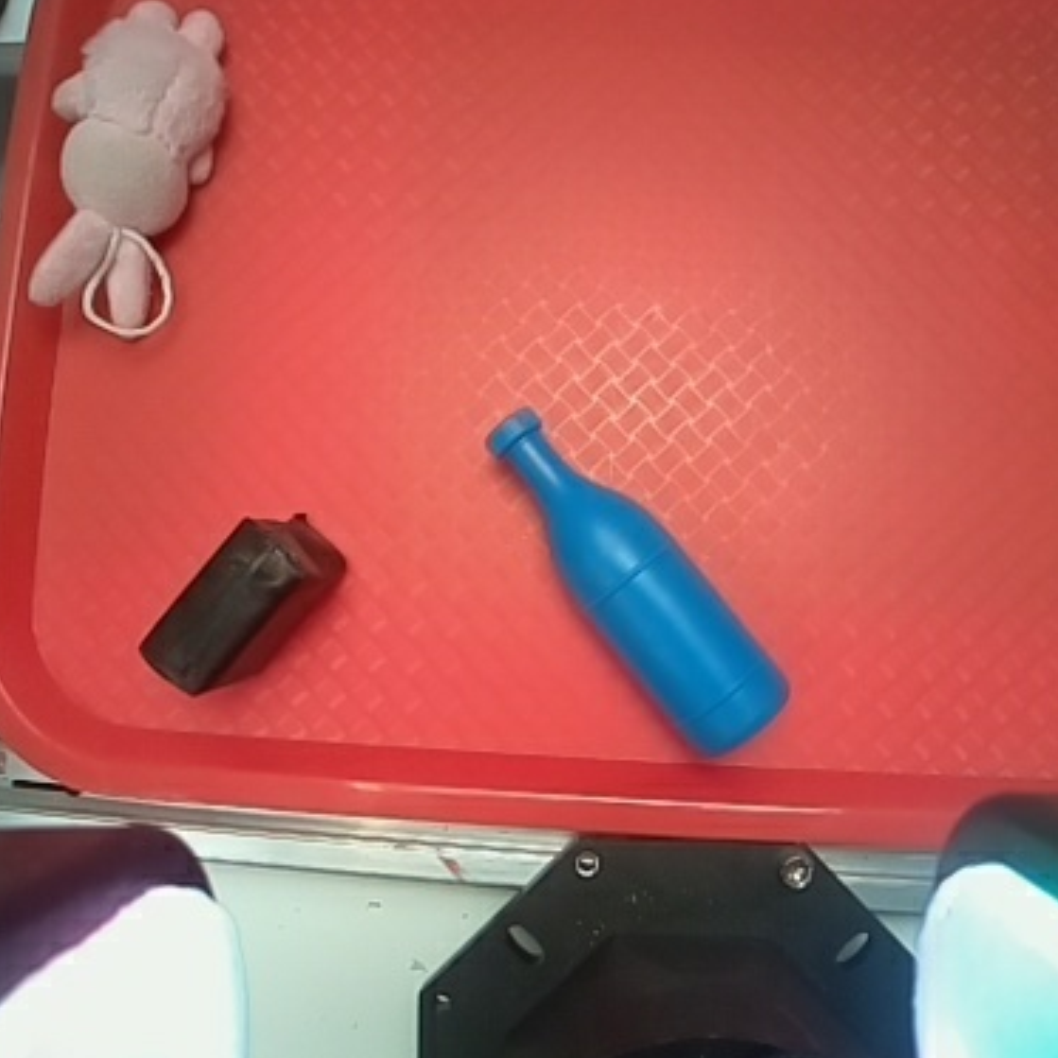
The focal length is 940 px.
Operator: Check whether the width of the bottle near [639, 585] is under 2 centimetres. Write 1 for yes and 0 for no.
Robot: 0
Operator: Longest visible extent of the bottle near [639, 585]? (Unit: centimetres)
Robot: The physical length of the bottle near [639, 585] comes to roughly 11.8 centimetres.
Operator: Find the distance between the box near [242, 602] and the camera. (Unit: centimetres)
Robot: Seen from the camera, the box near [242, 602] lies at a depth of 25.2 centimetres.
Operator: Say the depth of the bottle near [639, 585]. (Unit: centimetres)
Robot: The bottle near [639, 585] appears at a camera distance of 26.8 centimetres.
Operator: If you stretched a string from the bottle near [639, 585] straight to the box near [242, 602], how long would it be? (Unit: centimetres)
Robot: Measured point to point, the bottle near [639, 585] and the box near [242, 602] are 11.0 centimetres apart.
